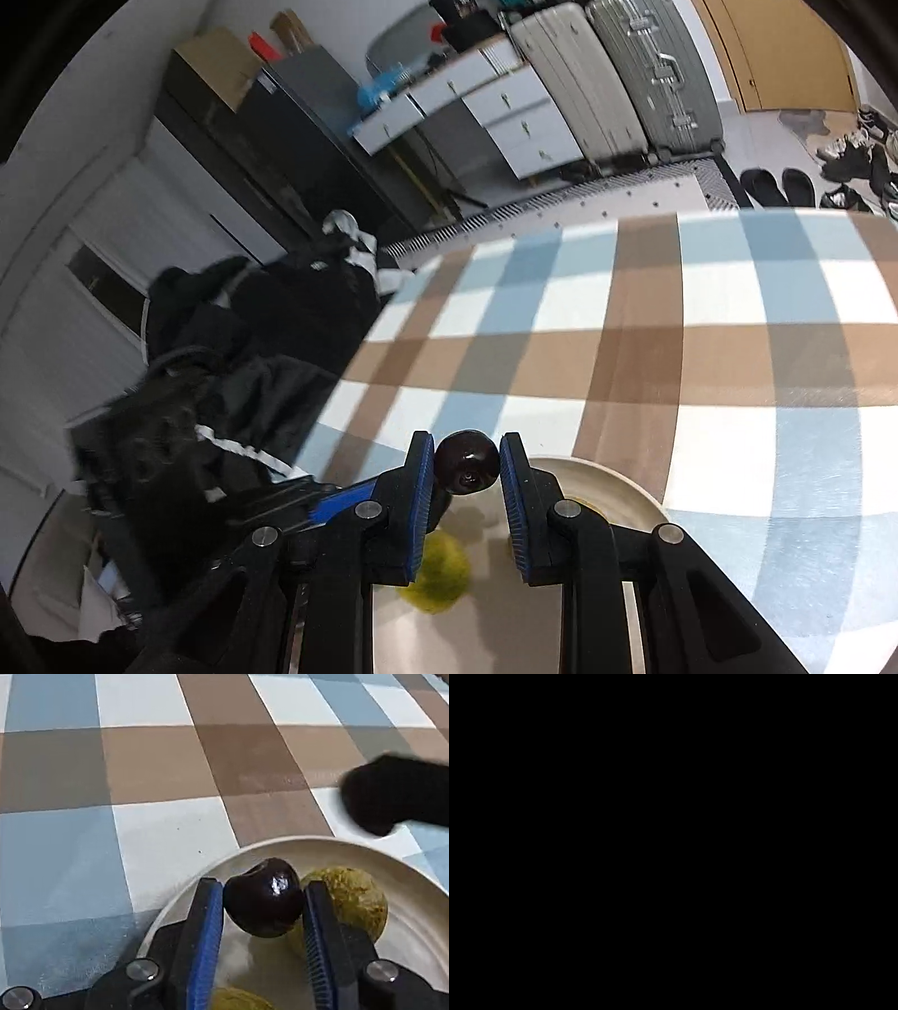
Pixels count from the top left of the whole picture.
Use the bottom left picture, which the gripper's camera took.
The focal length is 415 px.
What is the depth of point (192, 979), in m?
0.079
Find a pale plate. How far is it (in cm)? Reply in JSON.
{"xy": [434, 920], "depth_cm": 21.4}
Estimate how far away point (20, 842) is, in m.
0.186
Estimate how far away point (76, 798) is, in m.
0.214
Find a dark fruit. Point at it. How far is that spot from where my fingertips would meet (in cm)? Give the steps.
Where the fingertips would meet: pixel (259, 893), depth ≈ 13.1 cm
Dark fruit: pixel (264, 907), depth ≈ 12.0 cm
Forward = object depth - fingertip depth = 12.0 - 13.1 = -1.1 cm
Right of the fingertips ≈ 0.1 cm
Down from the fingertips ≈ 0.2 cm
Total distance = √(forward² + right² + down²) = √((-1.1)² + 0.1² + 0.2²) = 1.1 cm
